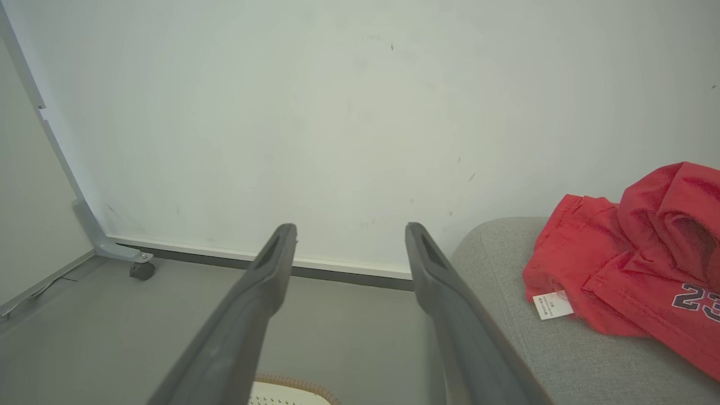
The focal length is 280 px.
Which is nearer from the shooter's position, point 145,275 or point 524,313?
point 524,313

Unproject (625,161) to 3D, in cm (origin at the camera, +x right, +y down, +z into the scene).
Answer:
(52.3, -12.7, 50.8)

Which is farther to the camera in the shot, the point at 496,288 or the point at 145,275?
the point at 145,275

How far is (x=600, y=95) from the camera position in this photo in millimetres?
466

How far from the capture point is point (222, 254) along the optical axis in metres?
0.830

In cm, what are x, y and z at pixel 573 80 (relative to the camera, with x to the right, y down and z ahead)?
(38.0, -25.9, 46.4)

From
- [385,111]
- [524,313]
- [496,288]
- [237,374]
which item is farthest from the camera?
[385,111]

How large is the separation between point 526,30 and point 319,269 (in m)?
0.710

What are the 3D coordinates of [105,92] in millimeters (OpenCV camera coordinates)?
(-648, -338, 647)

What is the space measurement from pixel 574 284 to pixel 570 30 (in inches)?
17.38

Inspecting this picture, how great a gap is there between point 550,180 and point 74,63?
45.69 inches

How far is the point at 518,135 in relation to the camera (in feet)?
1.728

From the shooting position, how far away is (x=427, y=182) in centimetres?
61.0

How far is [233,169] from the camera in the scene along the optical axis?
68.7 centimetres

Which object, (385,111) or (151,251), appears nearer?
(385,111)

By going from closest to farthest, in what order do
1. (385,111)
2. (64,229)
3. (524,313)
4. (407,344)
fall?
1. (524,313)
2. (385,111)
3. (407,344)
4. (64,229)

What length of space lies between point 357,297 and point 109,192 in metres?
0.831

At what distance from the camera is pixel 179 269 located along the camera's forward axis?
859 mm

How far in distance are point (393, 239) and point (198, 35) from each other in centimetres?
62.8

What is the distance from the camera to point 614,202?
547 millimetres

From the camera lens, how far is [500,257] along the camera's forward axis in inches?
15.23

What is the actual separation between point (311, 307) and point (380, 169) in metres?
0.415

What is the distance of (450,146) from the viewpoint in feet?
1.847
